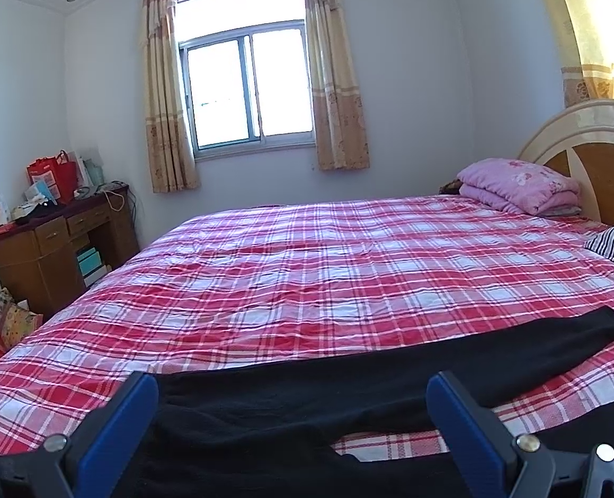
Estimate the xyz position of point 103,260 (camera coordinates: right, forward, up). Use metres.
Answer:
(-1.562, 2.148, -0.054)

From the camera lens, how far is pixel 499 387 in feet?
1.076

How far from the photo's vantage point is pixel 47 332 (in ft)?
1.698

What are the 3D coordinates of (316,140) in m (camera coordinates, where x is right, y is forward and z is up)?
(0.070, 2.240, 0.781)

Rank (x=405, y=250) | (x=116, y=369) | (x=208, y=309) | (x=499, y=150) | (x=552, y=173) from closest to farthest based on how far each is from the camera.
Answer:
1. (x=116, y=369)
2. (x=208, y=309)
3. (x=405, y=250)
4. (x=552, y=173)
5. (x=499, y=150)

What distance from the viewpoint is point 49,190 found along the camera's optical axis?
1770 mm

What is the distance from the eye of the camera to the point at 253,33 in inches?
83.91

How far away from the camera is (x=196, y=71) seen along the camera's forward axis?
2.245 m

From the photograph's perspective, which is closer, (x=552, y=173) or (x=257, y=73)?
(x=552, y=173)

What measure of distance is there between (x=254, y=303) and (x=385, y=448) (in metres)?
0.413

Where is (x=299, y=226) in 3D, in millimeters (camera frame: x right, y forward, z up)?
(-28, 1170, 82)

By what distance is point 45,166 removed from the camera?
1727 millimetres

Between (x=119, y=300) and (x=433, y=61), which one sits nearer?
(x=119, y=300)

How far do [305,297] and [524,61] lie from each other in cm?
194.3

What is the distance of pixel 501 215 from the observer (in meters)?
1.125

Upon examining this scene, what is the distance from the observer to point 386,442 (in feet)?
0.967

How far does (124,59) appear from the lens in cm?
207.7

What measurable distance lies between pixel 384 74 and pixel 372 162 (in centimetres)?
70.4

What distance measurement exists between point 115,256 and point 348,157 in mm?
1896

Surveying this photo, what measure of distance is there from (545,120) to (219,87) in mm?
2284

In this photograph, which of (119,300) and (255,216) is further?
(255,216)

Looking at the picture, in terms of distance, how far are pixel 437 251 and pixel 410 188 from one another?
1670 millimetres

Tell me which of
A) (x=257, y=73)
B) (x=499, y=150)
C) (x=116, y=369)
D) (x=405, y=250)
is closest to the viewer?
(x=116, y=369)
